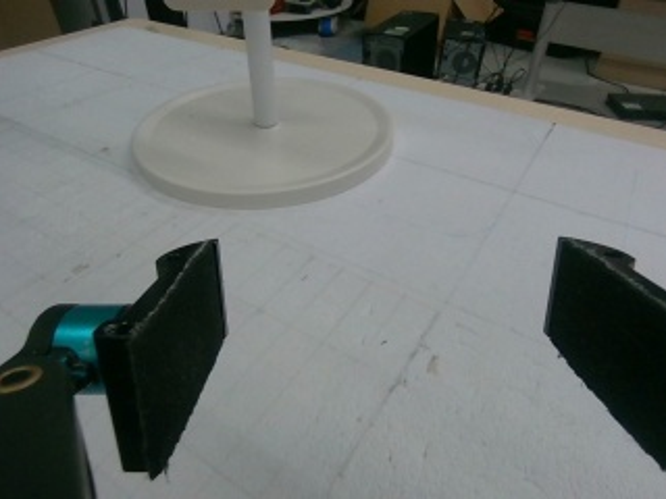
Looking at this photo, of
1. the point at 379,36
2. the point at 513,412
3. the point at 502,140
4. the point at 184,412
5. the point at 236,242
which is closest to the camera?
the point at 184,412

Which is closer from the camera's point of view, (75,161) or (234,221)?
(234,221)

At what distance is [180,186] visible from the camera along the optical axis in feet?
1.00

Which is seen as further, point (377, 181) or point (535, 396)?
point (377, 181)

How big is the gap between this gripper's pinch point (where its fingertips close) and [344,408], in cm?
9.8

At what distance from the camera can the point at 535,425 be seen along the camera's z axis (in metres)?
0.18

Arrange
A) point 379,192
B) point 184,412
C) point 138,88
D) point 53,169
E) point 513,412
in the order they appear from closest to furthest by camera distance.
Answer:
point 184,412
point 513,412
point 379,192
point 53,169
point 138,88

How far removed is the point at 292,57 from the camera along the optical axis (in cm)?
54.2

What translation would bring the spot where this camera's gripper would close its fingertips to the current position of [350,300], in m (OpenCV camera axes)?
(-0.001, 0.020, 0.124)

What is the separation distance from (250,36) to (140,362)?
1.016 ft

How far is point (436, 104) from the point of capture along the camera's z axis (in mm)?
430

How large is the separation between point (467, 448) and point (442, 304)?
76 mm

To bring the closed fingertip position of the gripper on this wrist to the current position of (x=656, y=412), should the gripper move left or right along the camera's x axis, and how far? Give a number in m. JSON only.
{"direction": "right", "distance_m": 0.040}

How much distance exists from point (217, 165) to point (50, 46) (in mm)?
423

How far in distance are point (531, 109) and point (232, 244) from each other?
1.036 feet

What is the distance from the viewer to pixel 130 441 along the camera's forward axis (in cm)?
6.9

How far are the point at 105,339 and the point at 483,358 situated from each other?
0.18 meters

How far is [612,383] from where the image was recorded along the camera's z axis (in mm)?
79

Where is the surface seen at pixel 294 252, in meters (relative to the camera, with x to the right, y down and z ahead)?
(-0.022, 0.002, 0.266)

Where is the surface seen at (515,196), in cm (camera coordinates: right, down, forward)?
(12.6, -3.7, 31.0)

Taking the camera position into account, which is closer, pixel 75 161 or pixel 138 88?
pixel 75 161

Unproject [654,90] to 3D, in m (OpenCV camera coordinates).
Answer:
(1.487, -0.737, 2.055)

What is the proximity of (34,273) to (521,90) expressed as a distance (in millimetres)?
2198

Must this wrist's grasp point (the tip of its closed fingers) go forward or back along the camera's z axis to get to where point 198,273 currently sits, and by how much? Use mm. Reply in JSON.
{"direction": "back", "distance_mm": 20}

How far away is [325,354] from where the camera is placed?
0.21 meters

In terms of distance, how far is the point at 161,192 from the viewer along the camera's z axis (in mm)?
315

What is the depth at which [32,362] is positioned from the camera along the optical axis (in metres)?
0.07
